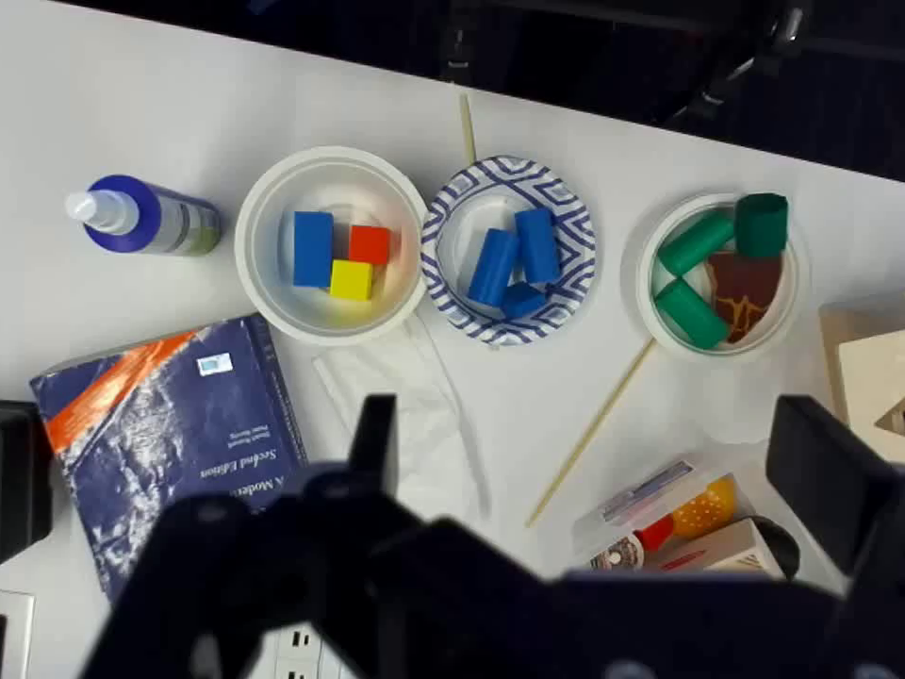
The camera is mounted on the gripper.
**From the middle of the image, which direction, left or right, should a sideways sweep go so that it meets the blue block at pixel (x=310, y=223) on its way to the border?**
Left

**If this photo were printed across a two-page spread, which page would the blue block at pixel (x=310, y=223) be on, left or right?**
Left

